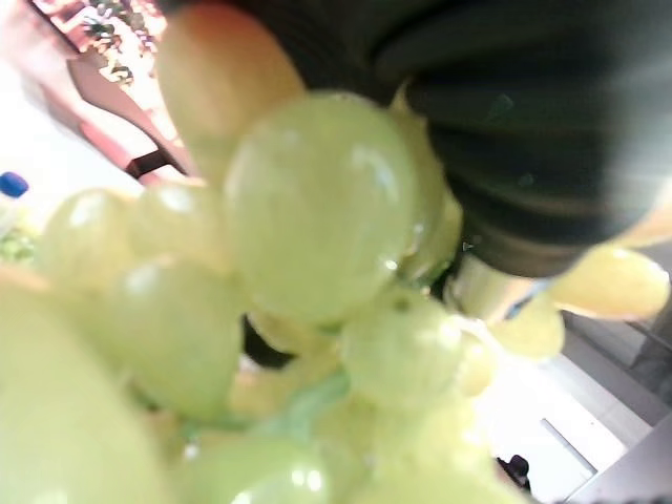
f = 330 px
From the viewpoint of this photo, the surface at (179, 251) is 62 mm away.
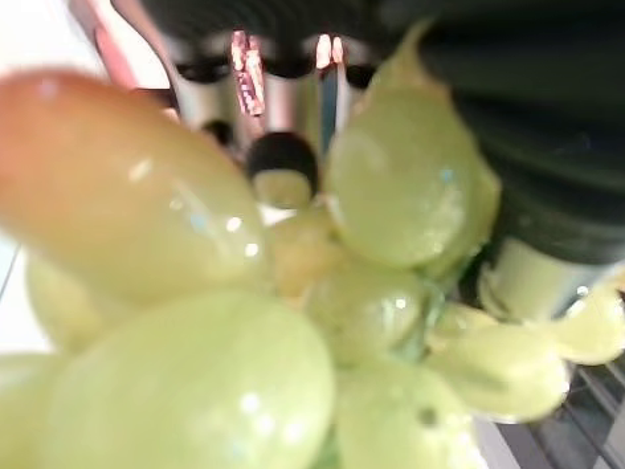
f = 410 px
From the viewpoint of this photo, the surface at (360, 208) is 71 mm away.
